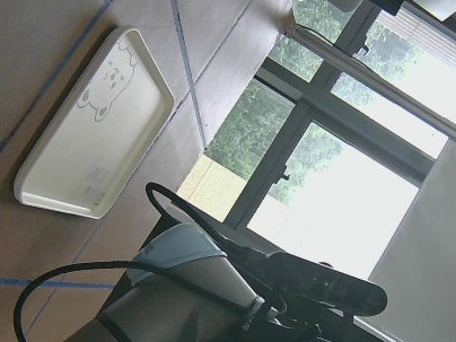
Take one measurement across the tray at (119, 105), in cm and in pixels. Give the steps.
True size ≈ 22.7 cm
Opposite edges: (51, 209), (151, 55)
Size in the image = √((151 − 51)² + (209 − 55)²) = 184 px
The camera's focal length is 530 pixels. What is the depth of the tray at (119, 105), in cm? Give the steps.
Depth = focal length × true size ÷ size in the image = 530 × 22.7 ÷ 184 = 65.4 cm
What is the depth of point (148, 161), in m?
0.93
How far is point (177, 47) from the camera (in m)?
0.75
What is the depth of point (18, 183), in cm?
53.1
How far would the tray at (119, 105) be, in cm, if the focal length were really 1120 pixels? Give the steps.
Depth = focal length × true size ÷ size in the image = 1120 × 22.7 ÷ 184 = 138.2 cm
